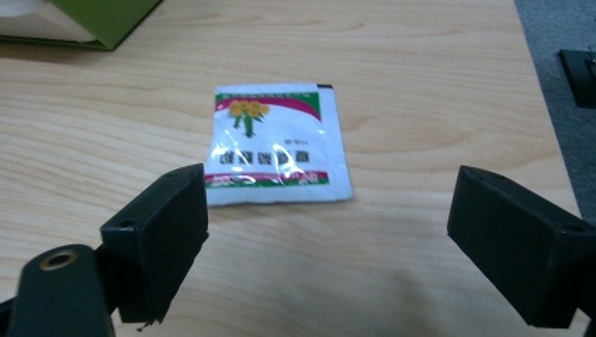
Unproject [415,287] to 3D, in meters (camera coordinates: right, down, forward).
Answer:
(0.044, 0.045, 0.114)

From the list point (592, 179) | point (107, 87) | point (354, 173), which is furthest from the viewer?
point (592, 179)

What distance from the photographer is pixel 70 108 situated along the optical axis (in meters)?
0.190

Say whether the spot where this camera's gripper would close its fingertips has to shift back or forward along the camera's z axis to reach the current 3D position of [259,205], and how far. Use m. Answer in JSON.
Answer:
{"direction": "forward", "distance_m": 0.027}

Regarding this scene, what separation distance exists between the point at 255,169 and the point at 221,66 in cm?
9.7

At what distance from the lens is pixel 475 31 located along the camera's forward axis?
20.9 centimetres

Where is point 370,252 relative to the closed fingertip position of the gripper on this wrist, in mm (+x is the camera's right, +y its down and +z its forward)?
(21, 27, 11)

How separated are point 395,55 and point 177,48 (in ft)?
0.505

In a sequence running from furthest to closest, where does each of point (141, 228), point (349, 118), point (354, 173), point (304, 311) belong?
1. point (349, 118)
2. point (354, 173)
3. point (304, 311)
4. point (141, 228)

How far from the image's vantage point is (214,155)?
148 mm

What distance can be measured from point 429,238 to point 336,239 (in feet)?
0.124

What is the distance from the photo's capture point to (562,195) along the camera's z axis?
0.432ft

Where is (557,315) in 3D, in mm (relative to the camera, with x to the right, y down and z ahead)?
(56, 32, 65)

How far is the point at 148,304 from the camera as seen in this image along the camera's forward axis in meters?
0.064

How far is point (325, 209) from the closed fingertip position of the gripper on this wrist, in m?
0.026

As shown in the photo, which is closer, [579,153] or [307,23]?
[307,23]

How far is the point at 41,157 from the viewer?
0.545ft

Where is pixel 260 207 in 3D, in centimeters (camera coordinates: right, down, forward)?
(-1.7, 1.8, 13.9)

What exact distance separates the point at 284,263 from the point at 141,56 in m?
0.187

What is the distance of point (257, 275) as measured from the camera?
12.0cm

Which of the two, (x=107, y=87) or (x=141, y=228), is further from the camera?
(x=107, y=87)

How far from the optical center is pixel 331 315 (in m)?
0.110

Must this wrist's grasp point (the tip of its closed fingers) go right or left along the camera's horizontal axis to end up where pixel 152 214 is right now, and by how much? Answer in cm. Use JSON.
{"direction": "left", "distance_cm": 4.0}

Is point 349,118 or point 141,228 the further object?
point 349,118

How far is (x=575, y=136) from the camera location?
870mm

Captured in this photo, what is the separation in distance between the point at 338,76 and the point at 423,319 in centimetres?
14.0

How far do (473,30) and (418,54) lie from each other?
0.050m
